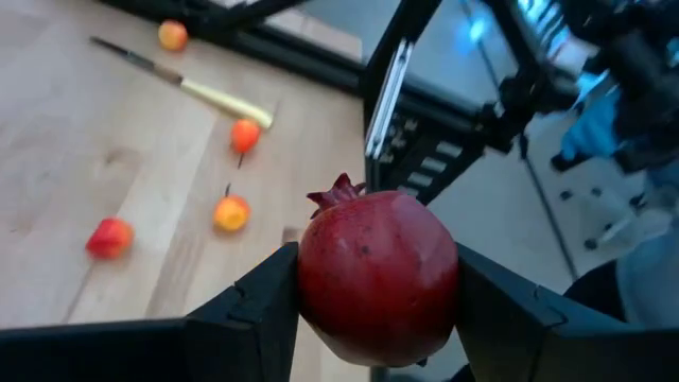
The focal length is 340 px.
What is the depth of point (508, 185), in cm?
221.4
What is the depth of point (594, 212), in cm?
244.2
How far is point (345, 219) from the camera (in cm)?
9.3
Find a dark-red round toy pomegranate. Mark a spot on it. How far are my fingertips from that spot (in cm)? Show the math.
Where the fingertips would meet: at (373, 255), depth ≈ 11.0 cm
Dark-red round toy pomegranate: at (378, 249), depth ≈ 8.5 cm
Ahead = object depth - fingertip depth = 8.5 - 11.0 = -2.5 cm
Right of the fingertips ≈ -0.1 cm
Down from the fingertips ≈ -0.5 cm
Distance = √(ahead² + right² + down²) = √((-2.5)² + (-0.1)² + (-0.5)²) = 2.6 cm
